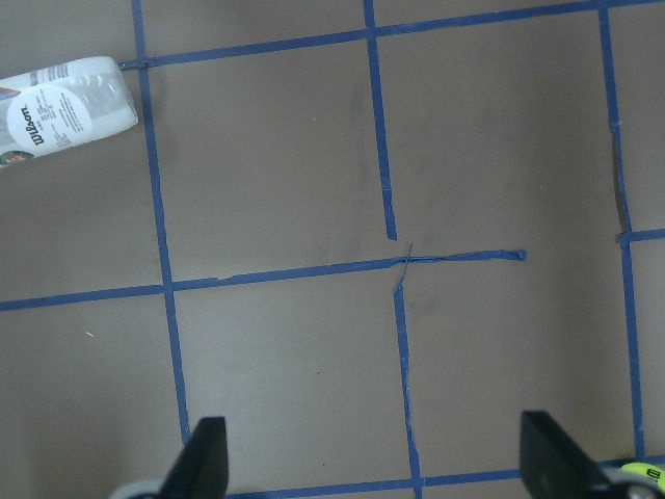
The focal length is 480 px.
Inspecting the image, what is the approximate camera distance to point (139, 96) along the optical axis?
513 mm

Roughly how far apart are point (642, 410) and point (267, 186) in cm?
45.9

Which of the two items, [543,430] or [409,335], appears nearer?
[543,430]

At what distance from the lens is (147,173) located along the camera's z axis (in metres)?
0.516

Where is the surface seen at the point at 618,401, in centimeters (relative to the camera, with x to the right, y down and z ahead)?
(30.0, 15.8, 50.5)

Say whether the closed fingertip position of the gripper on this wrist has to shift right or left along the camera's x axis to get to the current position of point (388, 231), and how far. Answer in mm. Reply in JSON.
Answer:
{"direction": "right", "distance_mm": 45}

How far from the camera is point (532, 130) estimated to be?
49.6 centimetres

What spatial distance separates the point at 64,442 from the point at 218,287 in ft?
0.809

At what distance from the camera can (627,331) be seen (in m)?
0.501

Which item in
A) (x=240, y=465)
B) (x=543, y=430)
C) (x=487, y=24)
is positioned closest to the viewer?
(x=543, y=430)

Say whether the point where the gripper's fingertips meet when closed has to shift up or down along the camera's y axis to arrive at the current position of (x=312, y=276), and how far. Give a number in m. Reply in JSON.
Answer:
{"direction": "up", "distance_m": 0.031}

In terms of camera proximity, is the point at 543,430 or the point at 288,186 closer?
the point at 543,430

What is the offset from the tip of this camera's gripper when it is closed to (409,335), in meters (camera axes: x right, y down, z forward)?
(0.069, 0.031, 0.351)

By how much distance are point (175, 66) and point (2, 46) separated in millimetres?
192

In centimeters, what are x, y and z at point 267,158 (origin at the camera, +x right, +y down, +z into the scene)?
(-7.0, -9.7, 50.9)

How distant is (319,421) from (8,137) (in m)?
0.417

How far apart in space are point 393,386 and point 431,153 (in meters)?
0.249

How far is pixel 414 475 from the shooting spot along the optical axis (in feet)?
1.698

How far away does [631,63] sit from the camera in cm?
48.9

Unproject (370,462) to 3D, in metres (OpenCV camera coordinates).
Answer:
(0.040, 0.227, 0.519)

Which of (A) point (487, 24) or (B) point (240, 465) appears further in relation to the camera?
(B) point (240, 465)

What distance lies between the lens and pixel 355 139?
50.4 cm

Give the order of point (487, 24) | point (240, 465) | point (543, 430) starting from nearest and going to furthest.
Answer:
point (543, 430)
point (487, 24)
point (240, 465)

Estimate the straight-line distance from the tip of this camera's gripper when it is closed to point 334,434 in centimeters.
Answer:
38.5

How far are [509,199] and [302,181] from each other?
21.6 cm

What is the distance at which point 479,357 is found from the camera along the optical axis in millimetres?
509

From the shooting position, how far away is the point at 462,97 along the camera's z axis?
1.632ft
